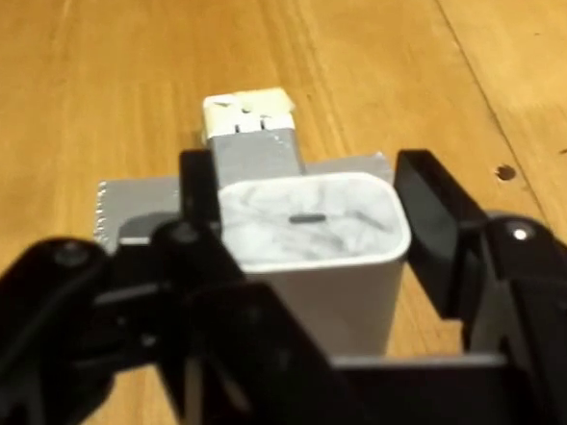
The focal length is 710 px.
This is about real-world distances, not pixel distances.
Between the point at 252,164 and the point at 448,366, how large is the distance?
0.791 ft

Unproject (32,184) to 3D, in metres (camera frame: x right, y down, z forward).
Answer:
(-0.135, -0.015, 0.367)

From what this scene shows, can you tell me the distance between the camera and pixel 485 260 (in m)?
0.12

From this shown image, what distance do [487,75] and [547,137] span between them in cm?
5.4

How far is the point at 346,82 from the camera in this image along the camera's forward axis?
41.4cm

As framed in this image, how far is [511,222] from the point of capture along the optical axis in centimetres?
13.5

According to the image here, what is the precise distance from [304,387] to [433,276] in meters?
0.08

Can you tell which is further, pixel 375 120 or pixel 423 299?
pixel 375 120

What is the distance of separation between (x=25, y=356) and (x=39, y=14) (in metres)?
0.42

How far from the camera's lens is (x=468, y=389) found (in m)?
0.10

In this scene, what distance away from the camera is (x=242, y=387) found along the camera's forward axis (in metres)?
0.08

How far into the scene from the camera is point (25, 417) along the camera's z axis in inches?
3.56

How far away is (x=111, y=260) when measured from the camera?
122mm

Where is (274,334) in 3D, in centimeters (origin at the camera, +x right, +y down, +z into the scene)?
(-0.1, 1.6, 9.3)

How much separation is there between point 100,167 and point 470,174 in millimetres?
192

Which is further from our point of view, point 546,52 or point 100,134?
point 546,52

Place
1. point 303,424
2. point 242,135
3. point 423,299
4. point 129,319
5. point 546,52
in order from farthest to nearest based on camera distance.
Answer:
point 546,52 > point 242,135 > point 423,299 > point 129,319 > point 303,424

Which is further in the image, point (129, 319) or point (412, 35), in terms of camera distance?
point (412, 35)

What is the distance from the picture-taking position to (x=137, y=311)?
115 mm

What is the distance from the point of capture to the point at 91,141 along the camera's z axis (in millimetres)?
386

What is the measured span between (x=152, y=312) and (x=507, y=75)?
0.35 m

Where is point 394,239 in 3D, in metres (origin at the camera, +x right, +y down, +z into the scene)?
(0.024, 0.006, 0.162)

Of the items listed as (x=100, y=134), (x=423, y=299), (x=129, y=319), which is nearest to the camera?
(x=129, y=319)
